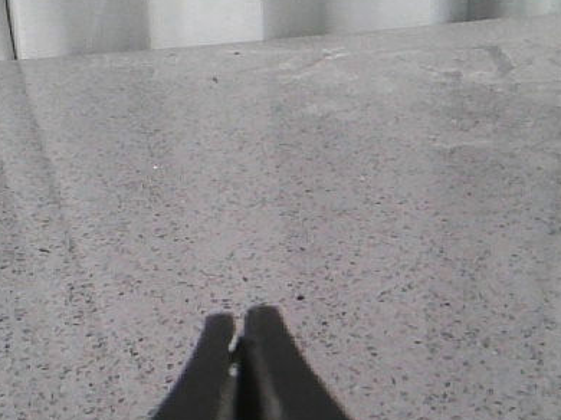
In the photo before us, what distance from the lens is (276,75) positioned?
1.801 ft

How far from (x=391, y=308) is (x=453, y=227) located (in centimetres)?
7.0

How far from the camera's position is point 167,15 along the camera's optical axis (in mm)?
652

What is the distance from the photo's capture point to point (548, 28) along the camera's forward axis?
626 millimetres

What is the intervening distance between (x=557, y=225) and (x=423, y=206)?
59mm

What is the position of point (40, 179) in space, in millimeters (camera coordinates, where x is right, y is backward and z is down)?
(-137, -398, -18)

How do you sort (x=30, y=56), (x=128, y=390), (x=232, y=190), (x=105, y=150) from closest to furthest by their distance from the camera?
(x=128, y=390)
(x=232, y=190)
(x=105, y=150)
(x=30, y=56)

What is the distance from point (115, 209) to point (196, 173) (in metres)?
0.06

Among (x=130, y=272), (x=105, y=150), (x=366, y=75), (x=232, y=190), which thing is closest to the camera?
(x=130, y=272)

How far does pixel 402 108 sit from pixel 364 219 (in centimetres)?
15.3

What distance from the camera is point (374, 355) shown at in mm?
254

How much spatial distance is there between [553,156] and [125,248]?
23.3cm

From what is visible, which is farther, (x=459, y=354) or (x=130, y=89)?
(x=130, y=89)

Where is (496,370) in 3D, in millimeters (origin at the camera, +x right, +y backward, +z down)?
(72, -245, 53)

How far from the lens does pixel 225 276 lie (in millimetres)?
301

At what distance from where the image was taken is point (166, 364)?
0.831 feet

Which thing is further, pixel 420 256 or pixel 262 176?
pixel 262 176

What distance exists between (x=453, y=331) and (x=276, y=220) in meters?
0.11

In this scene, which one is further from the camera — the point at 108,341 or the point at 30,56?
the point at 30,56

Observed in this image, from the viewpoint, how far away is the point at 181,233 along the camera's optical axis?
1.099ft

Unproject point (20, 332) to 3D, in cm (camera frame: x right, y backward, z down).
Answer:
(-10.0, -27.2, 4.7)

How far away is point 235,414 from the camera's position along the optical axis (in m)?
0.09

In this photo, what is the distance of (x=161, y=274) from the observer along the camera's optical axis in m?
0.30
